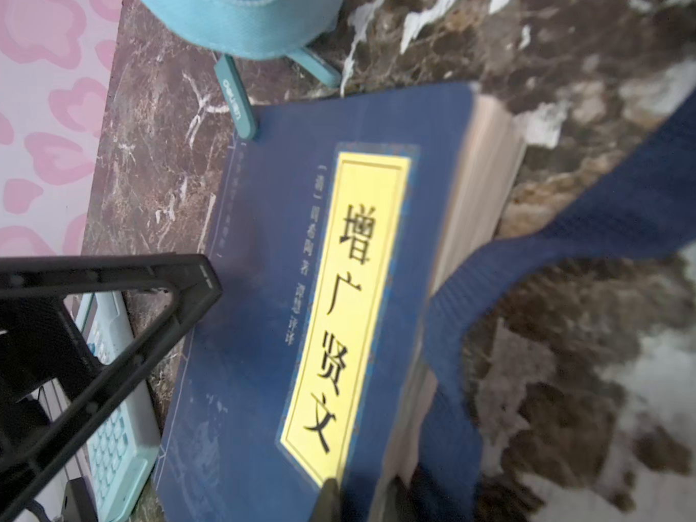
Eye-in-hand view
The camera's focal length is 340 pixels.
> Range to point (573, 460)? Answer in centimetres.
7.0 cm, roughly.
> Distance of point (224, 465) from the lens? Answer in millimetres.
The camera is 132 mm from point (224, 465).
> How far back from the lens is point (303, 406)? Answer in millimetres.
Close to 104 mm.
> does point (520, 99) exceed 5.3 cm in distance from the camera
yes
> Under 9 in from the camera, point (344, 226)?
yes
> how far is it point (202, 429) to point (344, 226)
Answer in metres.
They're about 0.109 m apart.
